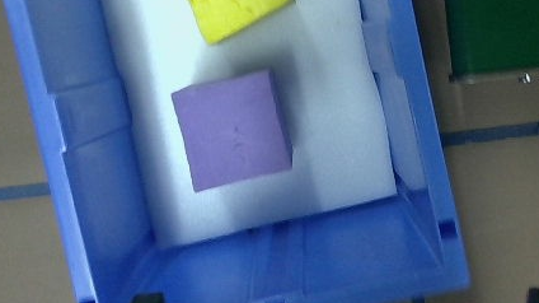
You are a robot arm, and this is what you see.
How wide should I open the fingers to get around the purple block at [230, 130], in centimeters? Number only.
5.8
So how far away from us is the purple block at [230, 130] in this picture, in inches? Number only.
13.4
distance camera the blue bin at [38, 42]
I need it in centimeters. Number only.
29.7
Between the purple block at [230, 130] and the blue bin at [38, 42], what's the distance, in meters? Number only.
0.112
